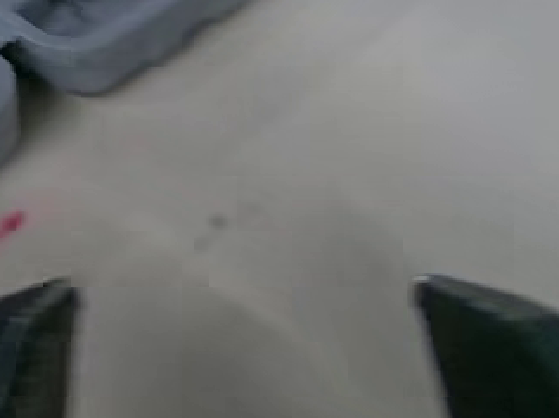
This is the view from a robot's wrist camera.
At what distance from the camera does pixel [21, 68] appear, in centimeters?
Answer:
approximately 17.6 centimeters
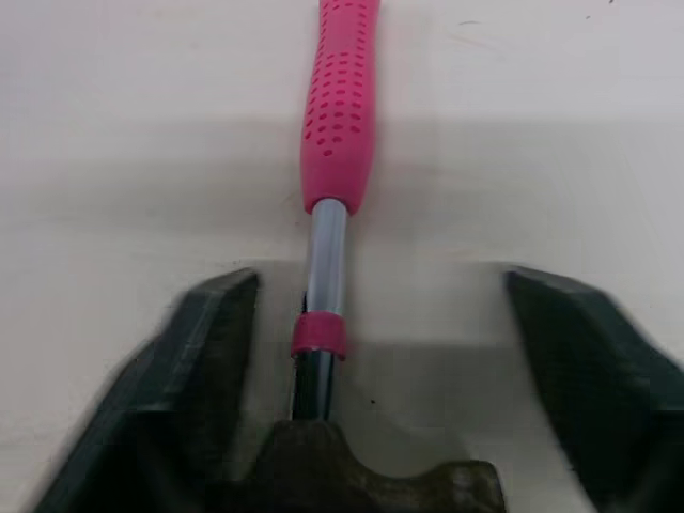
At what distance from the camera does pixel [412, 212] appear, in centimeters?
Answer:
approximately 12.1 centimeters
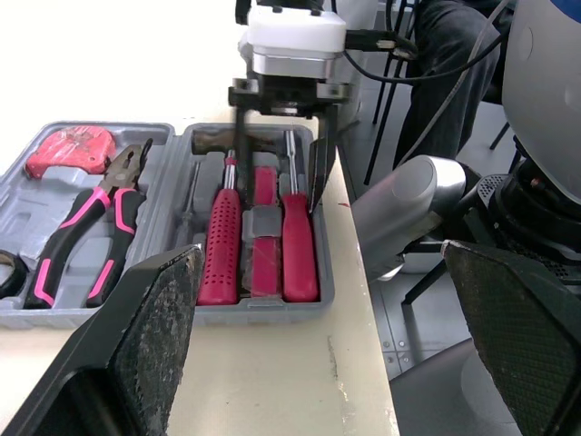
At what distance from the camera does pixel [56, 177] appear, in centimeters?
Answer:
approximately 27.5 centimeters
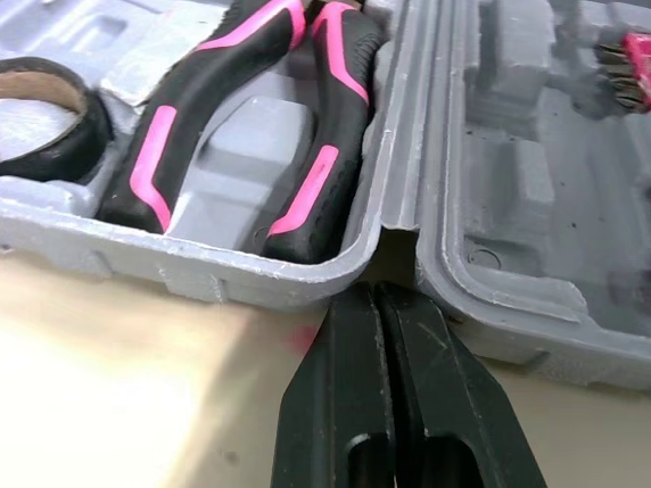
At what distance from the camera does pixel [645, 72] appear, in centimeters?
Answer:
approximately 14.1 centimeters
